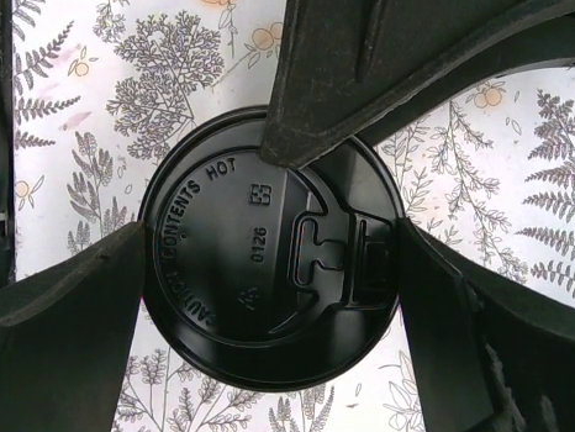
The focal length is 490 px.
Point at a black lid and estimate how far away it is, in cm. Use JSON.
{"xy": [270, 284], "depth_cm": 14.6}
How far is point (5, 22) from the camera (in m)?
0.270
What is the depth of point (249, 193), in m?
0.147
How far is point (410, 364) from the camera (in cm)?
26.4
